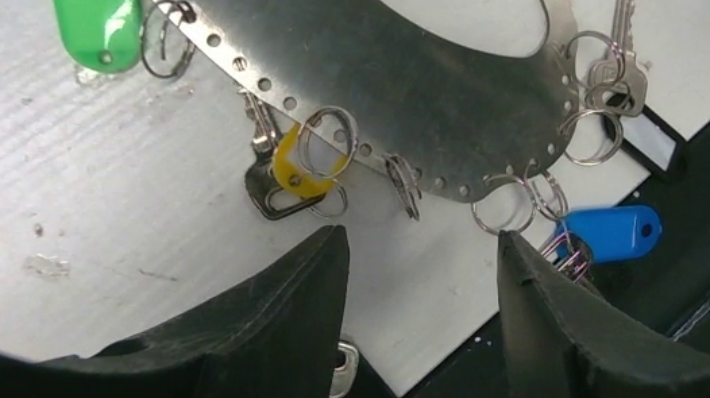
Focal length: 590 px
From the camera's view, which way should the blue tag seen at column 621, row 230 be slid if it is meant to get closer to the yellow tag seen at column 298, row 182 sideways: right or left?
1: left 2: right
1: left
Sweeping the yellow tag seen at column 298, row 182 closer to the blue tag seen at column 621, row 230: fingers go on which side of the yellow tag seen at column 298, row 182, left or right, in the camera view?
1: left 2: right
1: left
